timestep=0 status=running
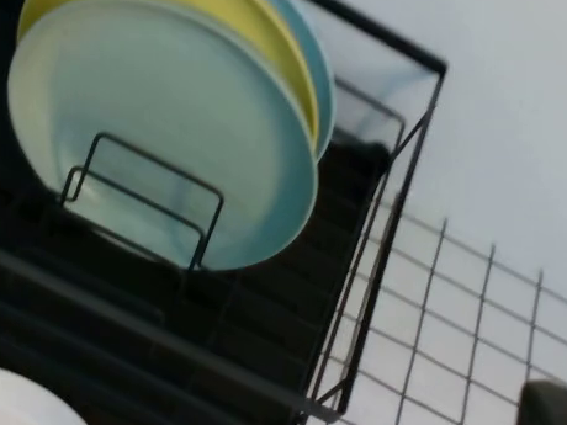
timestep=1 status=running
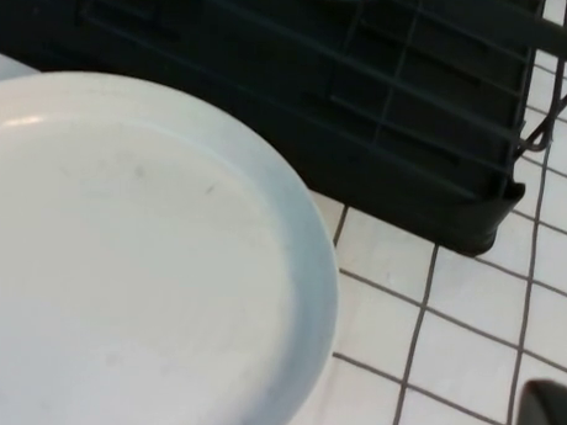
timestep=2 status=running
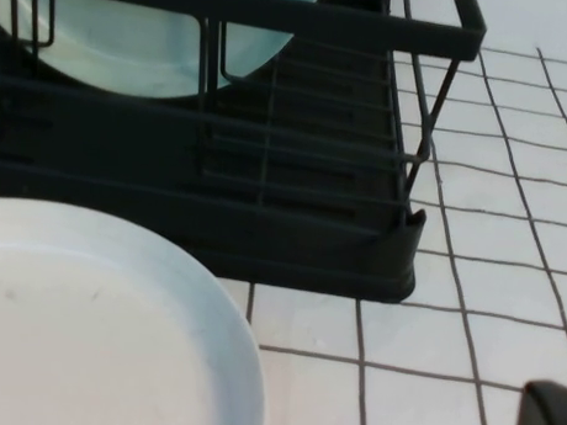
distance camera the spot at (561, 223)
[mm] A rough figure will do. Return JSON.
{"answer_mm": 441}

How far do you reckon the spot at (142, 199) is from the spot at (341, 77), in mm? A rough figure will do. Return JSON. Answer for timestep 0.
{"answer_mm": 210}

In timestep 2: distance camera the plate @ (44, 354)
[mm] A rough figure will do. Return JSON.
{"answer_mm": 298}

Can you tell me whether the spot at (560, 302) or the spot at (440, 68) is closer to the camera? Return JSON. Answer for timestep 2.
{"answer": "spot at (560, 302)"}

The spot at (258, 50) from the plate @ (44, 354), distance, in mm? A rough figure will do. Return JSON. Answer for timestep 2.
{"answer_mm": 202}

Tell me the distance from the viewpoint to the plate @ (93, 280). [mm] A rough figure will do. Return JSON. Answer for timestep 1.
{"answer_mm": 329}

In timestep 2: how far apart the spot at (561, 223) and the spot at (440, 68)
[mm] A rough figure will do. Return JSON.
{"answer_mm": 161}

